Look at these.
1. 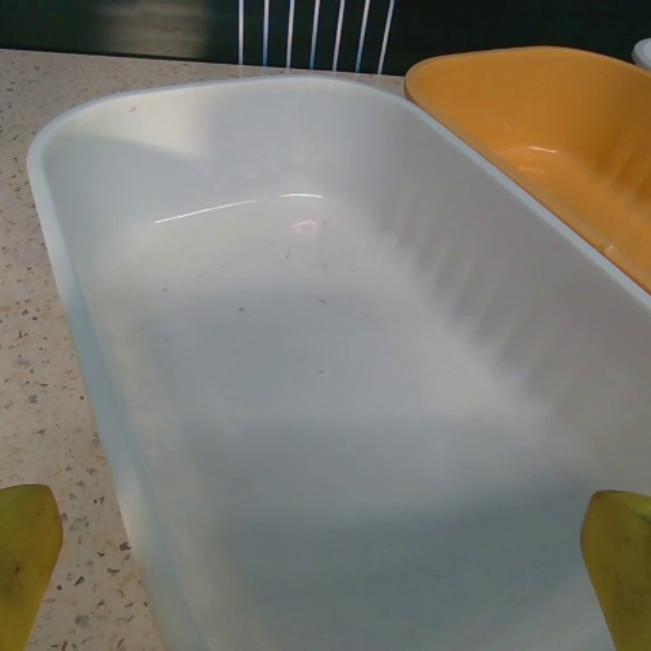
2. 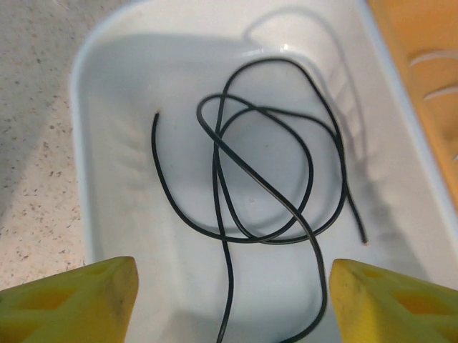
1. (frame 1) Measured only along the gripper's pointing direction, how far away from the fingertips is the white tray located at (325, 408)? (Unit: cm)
9.5 centimeters
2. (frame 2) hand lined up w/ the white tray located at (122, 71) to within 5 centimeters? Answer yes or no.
no
